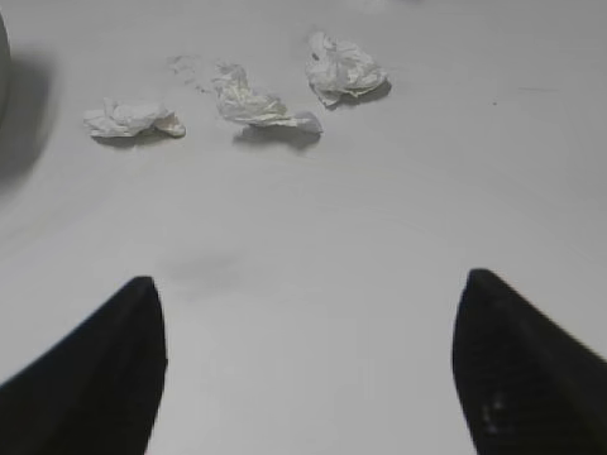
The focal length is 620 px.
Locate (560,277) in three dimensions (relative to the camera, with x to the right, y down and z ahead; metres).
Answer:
(0.154, 0.030, 0.371)

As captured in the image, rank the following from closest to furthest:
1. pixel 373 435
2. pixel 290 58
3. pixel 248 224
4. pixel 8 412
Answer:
1. pixel 8 412
2. pixel 373 435
3. pixel 248 224
4. pixel 290 58

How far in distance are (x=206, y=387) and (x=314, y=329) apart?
0.068 metres

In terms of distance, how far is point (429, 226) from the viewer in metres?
0.399

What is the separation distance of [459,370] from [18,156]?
425 millimetres

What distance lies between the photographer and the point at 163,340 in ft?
0.399

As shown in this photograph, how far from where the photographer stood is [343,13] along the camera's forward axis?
1.755 ft

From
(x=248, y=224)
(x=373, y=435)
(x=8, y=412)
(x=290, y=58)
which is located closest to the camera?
(x=8, y=412)

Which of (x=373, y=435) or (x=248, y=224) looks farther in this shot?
(x=248, y=224)

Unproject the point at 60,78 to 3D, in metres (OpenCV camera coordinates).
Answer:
(-0.199, -0.122, 0.510)

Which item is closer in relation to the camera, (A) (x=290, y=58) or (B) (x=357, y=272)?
(B) (x=357, y=272)

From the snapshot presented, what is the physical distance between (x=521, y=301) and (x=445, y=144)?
346 millimetres

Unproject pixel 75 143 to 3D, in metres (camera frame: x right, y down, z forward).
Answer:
(-0.170, -0.063, 0.465)

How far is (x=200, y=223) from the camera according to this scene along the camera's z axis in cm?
41.5

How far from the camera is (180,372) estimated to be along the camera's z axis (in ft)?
1.165

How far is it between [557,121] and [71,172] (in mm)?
351

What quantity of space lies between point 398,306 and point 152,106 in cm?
23.1

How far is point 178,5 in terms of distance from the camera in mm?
559

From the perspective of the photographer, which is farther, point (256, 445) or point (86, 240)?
point (86, 240)

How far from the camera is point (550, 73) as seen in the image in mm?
471

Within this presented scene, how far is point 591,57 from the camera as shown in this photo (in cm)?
47.7

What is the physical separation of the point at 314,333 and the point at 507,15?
12.97 inches

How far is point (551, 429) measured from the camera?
3.22 inches
